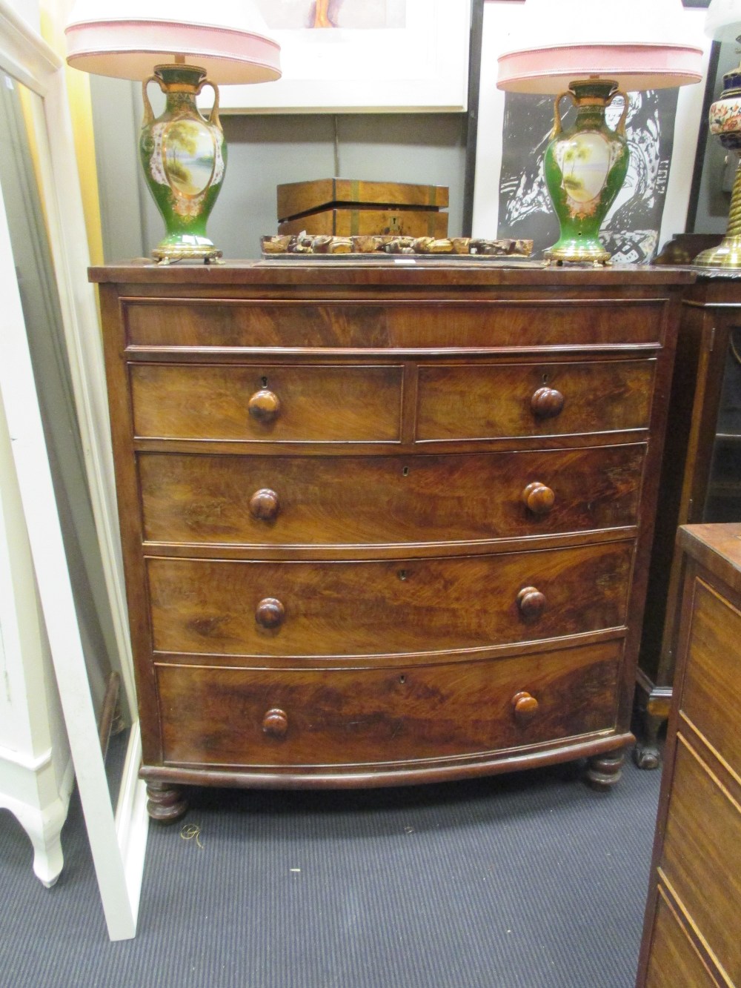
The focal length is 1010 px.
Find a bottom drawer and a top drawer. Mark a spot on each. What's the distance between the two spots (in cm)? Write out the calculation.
Bottom drawer: at (382, 708), depth ≈ 218.3 cm
Top drawer: at (391, 321), depth ≈ 193.1 cm
Gap across the image ≈ 79.1 cm
Depth gap = 218.3 − 193.1 = 25.2 cm
Straight-line distance = √(gap across the image² + depth gap²) = √(79.1² + 25.2²) = 83.0 cm
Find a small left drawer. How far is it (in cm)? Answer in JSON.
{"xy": [268, 402], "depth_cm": 193.6}
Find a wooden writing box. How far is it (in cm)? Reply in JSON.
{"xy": [361, 208], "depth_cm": 224.5}
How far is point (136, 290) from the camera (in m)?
1.906
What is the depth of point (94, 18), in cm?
188.8
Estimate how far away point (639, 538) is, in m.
2.207
